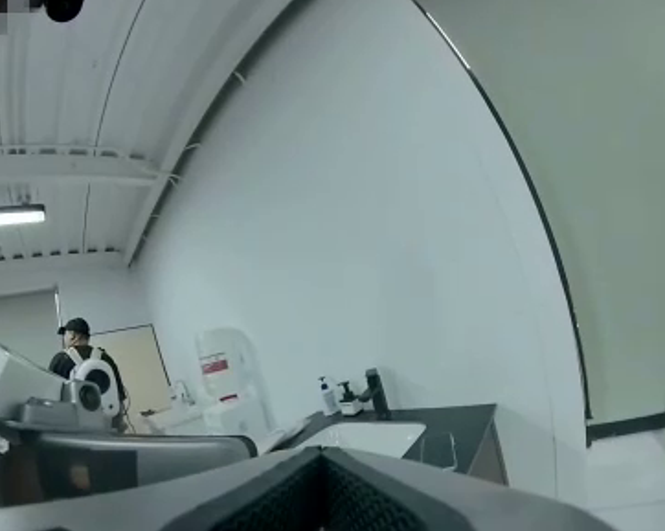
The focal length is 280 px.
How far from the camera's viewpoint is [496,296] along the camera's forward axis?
75.4 centimetres

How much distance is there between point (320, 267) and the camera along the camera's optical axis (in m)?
1.20

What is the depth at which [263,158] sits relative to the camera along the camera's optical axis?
4.805 feet

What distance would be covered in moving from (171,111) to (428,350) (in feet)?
7.69

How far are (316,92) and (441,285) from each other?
3.329 feet

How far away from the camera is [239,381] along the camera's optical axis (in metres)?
1.53

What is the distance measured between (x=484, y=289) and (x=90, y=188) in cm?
321.9

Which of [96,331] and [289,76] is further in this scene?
[96,331]

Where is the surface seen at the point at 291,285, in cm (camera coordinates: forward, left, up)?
(132.9, 19.9, -9.5)

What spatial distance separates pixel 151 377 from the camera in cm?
283.9

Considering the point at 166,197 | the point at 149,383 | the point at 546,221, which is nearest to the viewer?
the point at 546,221

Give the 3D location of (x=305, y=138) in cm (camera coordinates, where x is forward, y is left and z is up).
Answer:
(125.8, 11.8, 58.7)

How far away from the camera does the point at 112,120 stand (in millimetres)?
1671

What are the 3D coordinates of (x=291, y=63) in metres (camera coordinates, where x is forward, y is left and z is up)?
(1.331, 0.203, 1.067)

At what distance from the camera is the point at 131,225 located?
3.11 meters

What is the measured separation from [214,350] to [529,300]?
1.58 metres

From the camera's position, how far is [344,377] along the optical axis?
3.665ft

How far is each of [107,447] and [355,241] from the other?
1034mm

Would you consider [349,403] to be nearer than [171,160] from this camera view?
Yes

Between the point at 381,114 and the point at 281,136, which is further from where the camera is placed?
the point at 281,136

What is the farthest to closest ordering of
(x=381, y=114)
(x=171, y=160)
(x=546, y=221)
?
(x=171, y=160)
(x=381, y=114)
(x=546, y=221)

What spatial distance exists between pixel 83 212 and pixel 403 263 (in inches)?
131.95

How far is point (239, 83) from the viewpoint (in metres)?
1.65
